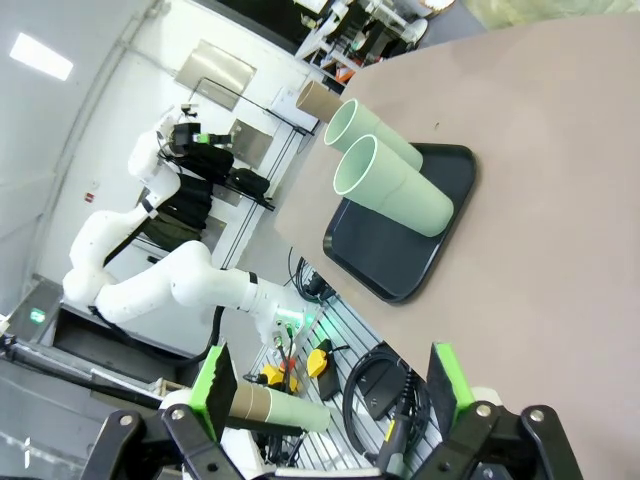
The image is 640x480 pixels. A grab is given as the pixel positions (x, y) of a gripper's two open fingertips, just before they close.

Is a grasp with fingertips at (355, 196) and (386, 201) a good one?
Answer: Yes

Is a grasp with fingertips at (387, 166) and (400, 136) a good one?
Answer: No

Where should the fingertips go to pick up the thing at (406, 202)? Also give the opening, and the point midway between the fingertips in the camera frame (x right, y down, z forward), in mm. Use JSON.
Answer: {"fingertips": [[361, 208], [394, 146]], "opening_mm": 90, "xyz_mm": [68, -91, 448]}

